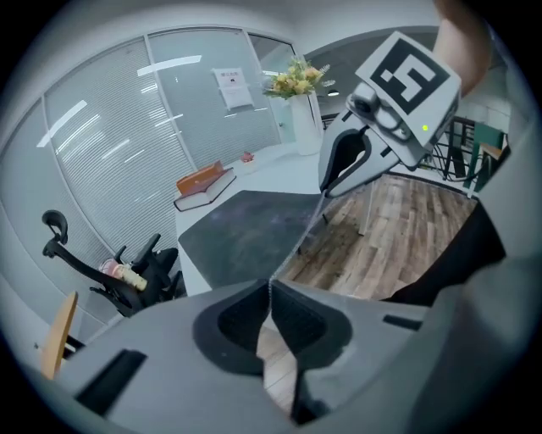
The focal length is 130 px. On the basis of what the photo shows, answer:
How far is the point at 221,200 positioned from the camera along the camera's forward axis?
0.349 m

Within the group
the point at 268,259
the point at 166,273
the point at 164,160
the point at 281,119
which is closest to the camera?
the point at 268,259

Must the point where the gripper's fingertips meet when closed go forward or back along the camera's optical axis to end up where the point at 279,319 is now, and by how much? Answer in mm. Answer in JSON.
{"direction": "back", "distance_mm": 21}

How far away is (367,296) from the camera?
59.2 centimetres

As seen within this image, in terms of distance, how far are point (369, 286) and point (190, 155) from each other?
5.540ft

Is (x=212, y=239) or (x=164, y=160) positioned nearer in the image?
(x=212, y=239)

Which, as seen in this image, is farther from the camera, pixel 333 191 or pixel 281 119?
pixel 281 119

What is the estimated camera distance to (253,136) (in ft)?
4.174

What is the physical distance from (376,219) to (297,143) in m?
1.079

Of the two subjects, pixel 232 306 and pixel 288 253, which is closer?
pixel 232 306

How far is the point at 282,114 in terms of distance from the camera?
57.14 inches

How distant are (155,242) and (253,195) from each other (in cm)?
72.6

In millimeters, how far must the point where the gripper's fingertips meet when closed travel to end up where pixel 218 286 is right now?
72

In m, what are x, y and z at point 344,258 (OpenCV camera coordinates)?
(0.553, 0.304, 0.848)

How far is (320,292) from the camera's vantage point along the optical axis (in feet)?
0.255

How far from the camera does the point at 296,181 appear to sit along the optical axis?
0.295 metres

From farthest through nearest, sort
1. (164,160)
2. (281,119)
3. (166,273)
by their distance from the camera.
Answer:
(281,119) > (164,160) > (166,273)

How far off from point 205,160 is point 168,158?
1.095 feet

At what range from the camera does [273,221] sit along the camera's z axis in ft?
0.630

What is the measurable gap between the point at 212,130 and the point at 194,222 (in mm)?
1157

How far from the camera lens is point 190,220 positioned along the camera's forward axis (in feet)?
0.994

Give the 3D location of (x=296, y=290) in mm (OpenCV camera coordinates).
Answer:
(20, 54, 86)

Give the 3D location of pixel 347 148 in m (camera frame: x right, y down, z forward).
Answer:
(0.107, -0.095, 0.148)

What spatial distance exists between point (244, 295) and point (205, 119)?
4.607 feet

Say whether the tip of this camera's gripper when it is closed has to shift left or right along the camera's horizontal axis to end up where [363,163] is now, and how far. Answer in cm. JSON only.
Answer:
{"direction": "right", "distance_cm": 9.8}

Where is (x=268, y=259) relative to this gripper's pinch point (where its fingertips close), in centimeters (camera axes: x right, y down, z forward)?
(-1.0, -0.5, 3.0)

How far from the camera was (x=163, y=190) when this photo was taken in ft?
2.965
